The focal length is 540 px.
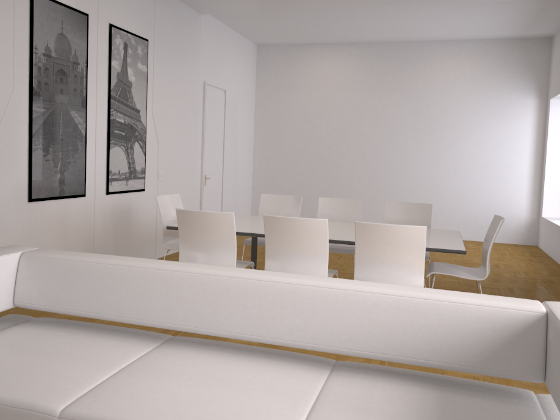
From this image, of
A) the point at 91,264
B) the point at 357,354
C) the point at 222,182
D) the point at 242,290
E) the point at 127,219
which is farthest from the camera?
the point at 222,182

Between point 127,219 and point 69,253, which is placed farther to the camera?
point 127,219

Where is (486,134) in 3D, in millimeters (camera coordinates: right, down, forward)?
(3579, -1308, 9423)

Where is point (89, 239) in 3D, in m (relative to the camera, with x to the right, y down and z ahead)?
(-1.93, 0.30, 5.46)

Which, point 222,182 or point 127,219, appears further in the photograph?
point 222,182

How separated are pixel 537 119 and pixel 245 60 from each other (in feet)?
17.0

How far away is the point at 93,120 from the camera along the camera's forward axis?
5.37 m

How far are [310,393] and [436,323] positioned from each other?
0.52 m

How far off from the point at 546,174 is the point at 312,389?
27.4 ft

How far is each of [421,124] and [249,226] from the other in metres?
5.89

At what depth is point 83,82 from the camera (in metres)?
5.15

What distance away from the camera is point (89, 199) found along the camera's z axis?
5412mm

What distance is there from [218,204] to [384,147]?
3.25 meters

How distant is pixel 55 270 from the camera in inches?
96.8

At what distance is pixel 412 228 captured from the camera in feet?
11.8

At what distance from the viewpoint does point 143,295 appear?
2.33 meters

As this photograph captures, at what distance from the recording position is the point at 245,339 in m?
2.20

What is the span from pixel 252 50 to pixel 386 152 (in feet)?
10.4

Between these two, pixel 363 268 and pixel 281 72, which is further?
pixel 281 72

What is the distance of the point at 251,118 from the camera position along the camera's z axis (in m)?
10.4

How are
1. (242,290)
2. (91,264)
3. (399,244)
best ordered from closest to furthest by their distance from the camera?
(242,290)
(91,264)
(399,244)

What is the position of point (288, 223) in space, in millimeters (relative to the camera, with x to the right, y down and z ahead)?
(62, 96, 3830)

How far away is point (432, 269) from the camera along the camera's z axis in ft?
14.7
